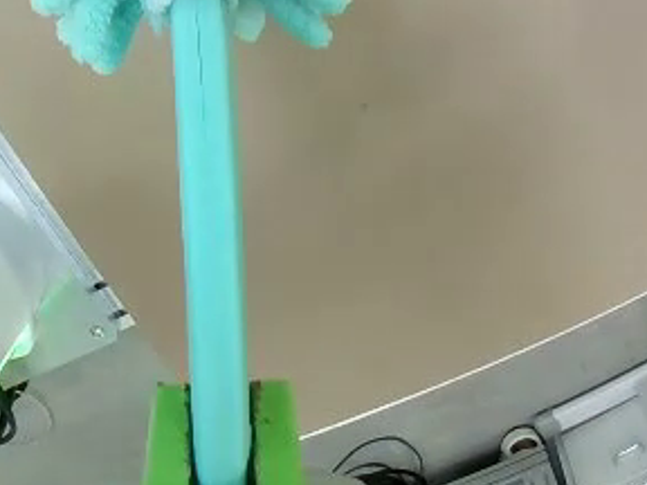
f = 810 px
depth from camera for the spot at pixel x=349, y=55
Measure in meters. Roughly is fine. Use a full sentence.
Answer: The spot at pixel x=349, y=55 lies at roughly 0.41 m from the camera.
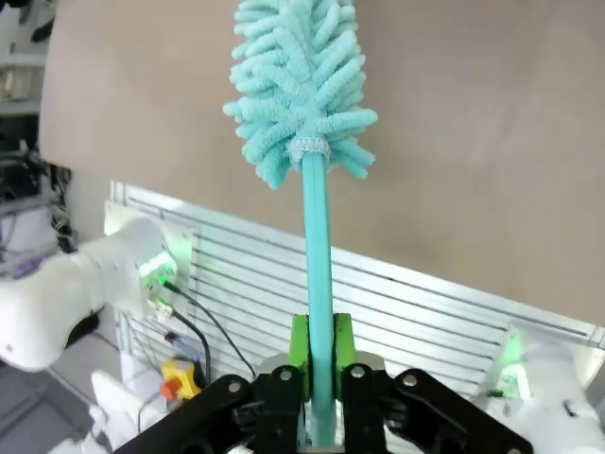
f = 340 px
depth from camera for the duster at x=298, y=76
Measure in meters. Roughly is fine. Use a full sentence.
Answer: The duster at x=298, y=76 lies at roughly 0.13 m from the camera.
